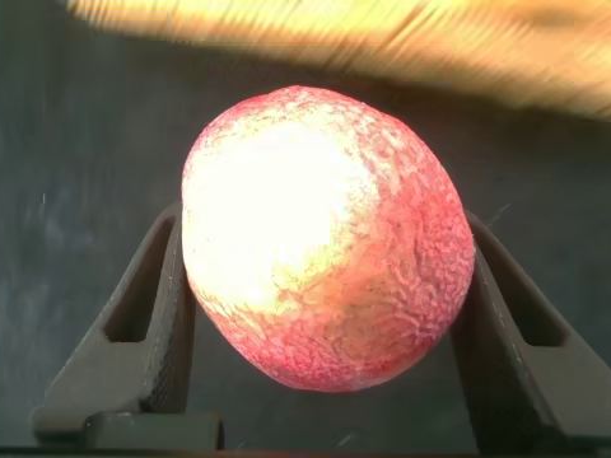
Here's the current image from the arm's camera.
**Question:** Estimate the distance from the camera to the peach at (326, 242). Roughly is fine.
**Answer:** around 8 cm

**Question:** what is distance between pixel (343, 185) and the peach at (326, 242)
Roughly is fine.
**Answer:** around 1 cm

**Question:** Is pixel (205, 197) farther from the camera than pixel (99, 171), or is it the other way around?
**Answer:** pixel (99, 171)

